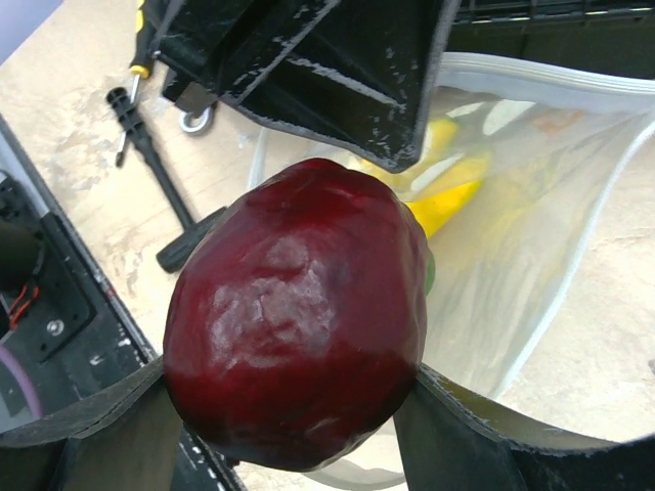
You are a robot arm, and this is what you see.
How far away does the surface at (583, 316) sit from the point where this was shot? Roughly 29.7 cm.
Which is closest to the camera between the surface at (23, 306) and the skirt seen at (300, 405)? The camera can't see the skirt from here.
